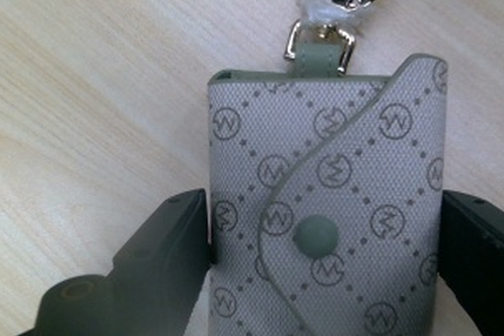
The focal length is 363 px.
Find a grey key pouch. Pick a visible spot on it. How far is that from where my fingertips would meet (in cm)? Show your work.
Where the fingertips would meet: at (317, 212), depth ≈ 11.2 cm
Grey key pouch: at (328, 240), depth ≈ 8.8 cm
Forward = object depth - fingertip depth = 8.8 - 11.2 = -2.4 cm
Right of the fingertips ≈ 0.1 cm
Down from the fingertips ≈ 0.5 cm
Total distance = sqrt(forward^2 + right^2 + down^2) = sqrt((-2.4)^2 + 0.1^2 + 0.5^2) = 2.5 cm
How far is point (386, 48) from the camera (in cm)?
11.0
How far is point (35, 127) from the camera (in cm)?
12.1
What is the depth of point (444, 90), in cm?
9.2
